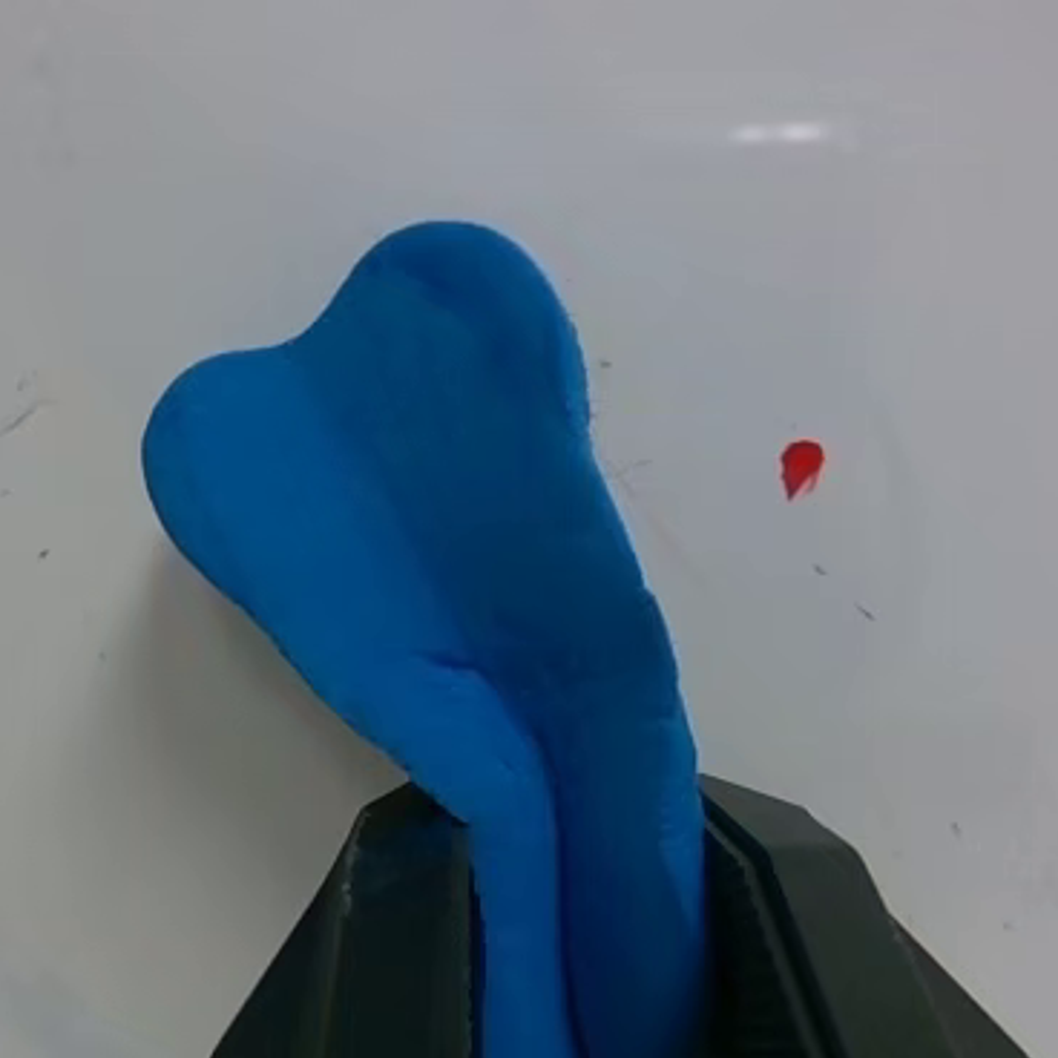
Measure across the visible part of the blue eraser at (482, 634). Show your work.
True span ≈ 6.6 cm
Edge pixels: (312, 325), (700, 1027)
Apparent span = √((700 - 312)² + (1027 - 325)²) = 802 px
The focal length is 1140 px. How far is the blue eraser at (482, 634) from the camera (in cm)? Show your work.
Distance = focal length · true span / apparent span = 1140 · 6.6 / 802 = 9.4 cm
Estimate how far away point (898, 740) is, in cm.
12.1
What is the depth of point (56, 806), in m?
0.12
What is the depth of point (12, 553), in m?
0.12
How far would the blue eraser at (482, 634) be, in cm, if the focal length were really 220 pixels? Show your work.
Distance = focal length · true span / apparent span = 220 · 6.6 / 802 = 1.8 cm
